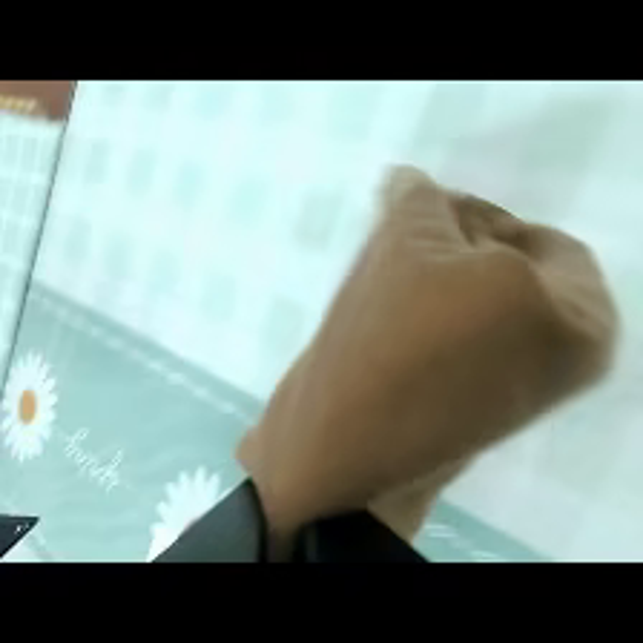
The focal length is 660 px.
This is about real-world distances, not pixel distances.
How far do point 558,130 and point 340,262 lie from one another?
0.527ft

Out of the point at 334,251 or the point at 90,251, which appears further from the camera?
the point at 90,251

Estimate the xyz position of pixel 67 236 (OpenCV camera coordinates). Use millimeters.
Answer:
(-230, -131, 714)

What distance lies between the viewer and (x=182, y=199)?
0.59m

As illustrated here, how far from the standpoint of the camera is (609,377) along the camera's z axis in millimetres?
348

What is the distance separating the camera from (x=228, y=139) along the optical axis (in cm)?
54.7

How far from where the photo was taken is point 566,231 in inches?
14.23

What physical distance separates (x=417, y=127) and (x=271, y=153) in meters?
0.13

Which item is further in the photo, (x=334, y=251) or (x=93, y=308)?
(x=93, y=308)

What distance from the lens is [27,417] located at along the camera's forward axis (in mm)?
757

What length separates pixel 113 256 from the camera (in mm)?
655

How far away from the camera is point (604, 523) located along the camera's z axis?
35.0cm

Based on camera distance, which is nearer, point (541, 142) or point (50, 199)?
point (541, 142)

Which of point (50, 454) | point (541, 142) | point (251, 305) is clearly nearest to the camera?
point (541, 142)

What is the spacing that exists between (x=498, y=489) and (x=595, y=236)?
0.15 metres

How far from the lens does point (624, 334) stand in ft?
1.12

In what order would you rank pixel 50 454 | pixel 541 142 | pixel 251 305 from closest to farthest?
pixel 541 142
pixel 251 305
pixel 50 454

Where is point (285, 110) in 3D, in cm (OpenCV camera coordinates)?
(0.5, -18.9, 50.3)

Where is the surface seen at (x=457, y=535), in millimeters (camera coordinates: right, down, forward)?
(109, 109, 401)

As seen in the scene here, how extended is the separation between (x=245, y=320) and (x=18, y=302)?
14.80 inches

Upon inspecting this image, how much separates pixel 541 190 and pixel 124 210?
1.336 feet

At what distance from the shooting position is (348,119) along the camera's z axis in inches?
18.20

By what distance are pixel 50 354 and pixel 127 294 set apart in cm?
15.2
